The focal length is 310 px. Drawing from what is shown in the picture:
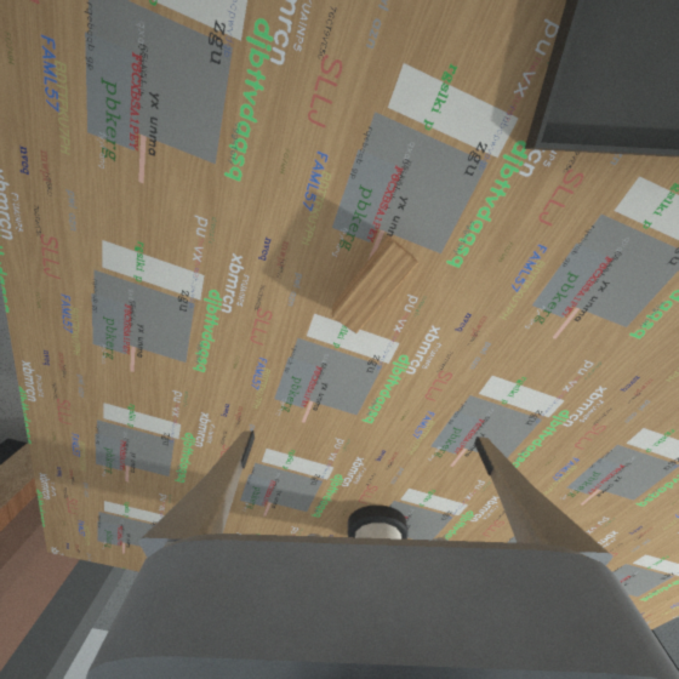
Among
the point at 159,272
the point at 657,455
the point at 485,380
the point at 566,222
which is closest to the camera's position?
the point at 566,222

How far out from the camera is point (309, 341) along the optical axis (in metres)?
0.326

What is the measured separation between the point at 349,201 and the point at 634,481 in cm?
51.3

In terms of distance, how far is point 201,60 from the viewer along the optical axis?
0.725 feet

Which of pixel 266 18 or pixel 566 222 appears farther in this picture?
pixel 566 222

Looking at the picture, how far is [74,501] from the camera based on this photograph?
0.474m

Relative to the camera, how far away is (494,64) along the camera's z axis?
0.216 m

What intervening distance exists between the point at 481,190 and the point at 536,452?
32.8cm

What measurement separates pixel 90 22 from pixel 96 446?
44.4 cm

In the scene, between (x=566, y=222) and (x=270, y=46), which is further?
(x=566, y=222)

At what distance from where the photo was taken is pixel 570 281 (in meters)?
0.287

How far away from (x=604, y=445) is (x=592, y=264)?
24.5 centimetres

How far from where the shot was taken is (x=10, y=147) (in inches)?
9.89

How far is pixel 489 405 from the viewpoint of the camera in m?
0.358

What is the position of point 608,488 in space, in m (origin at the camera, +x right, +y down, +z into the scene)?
(0.364, 0.201, 0.417)

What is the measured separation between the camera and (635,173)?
0.801 feet

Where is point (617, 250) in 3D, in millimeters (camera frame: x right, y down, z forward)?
(246, -79, 272)

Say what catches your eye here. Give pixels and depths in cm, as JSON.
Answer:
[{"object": "block", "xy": [374, 284], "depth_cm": 26.1}]
